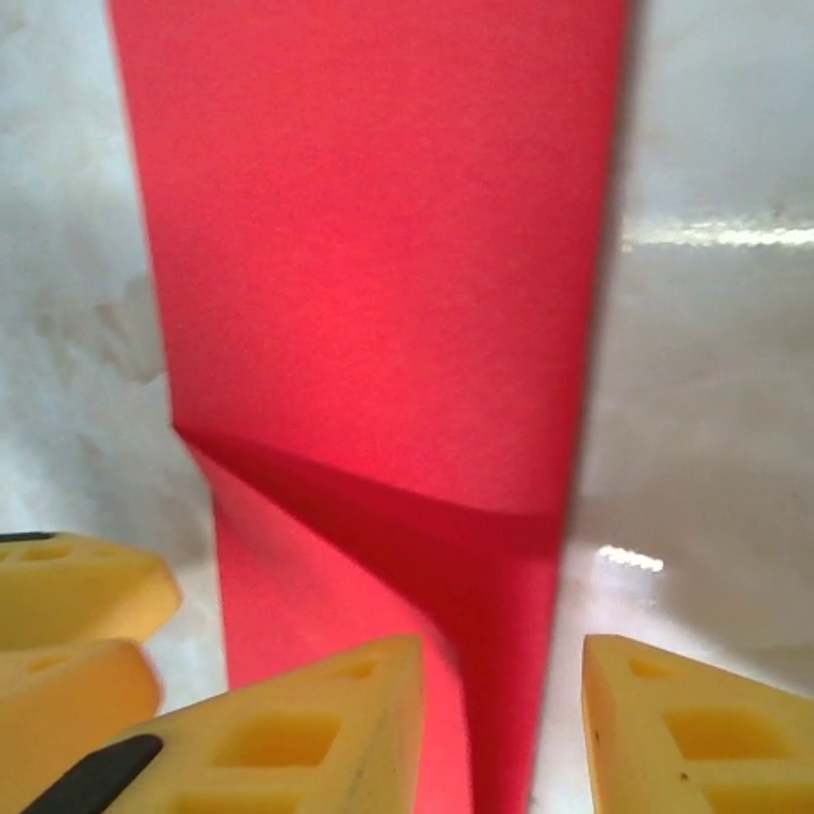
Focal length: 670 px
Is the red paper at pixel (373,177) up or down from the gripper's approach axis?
up
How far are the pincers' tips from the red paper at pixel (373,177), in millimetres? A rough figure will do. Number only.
78
